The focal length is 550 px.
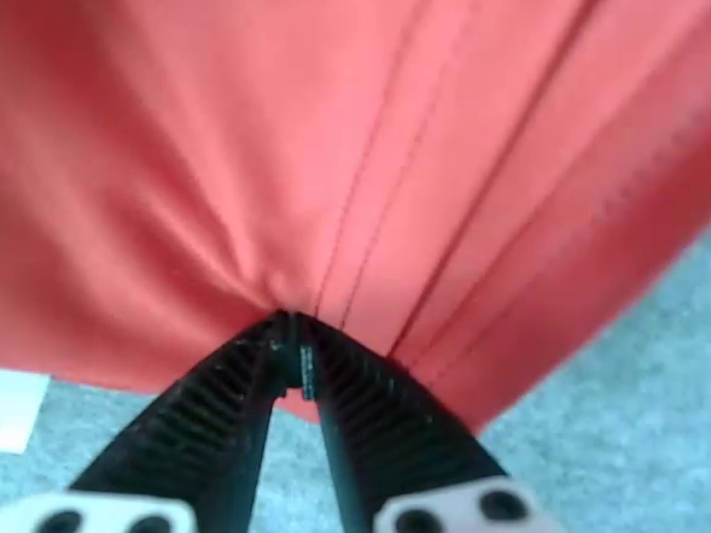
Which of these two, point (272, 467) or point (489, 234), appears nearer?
point (489, 234)

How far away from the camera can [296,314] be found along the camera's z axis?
0.125 m

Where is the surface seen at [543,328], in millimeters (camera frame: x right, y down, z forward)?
(39, 13, 115)

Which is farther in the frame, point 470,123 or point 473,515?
point 470,123

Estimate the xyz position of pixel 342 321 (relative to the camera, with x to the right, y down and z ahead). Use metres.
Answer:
(-0.003, 0.013, 0.126)

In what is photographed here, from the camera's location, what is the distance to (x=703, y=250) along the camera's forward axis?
0.104m

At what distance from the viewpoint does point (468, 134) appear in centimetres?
10.0

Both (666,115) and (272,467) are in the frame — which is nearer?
(666,115)

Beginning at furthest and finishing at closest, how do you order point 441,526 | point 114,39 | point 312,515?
point 312,515
point 114,39
point 441,526

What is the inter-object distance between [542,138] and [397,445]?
0.060 metres

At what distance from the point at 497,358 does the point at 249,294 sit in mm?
57

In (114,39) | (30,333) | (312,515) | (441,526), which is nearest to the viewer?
(441,526)

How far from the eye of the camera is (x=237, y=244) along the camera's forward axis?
0.384 ft

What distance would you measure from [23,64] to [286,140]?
0.049 meters

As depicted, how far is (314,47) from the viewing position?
95 millimetres

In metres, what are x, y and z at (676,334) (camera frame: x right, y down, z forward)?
(0.066, 0.014, 0.116)

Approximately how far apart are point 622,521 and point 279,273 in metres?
0.112

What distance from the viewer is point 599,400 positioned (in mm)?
128

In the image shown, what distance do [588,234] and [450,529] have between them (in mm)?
61

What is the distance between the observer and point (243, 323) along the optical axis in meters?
0.127

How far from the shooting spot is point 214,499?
0.080 m

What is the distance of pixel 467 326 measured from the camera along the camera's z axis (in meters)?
0.121

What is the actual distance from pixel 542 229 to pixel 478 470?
4.7cm
